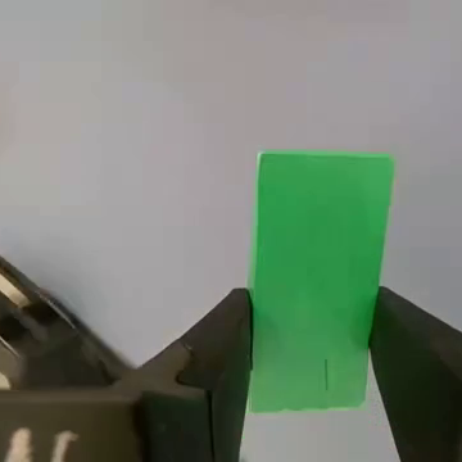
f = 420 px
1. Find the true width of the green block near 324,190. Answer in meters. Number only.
0.029
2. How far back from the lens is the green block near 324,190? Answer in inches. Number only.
3.6
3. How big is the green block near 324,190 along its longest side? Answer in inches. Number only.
2.4
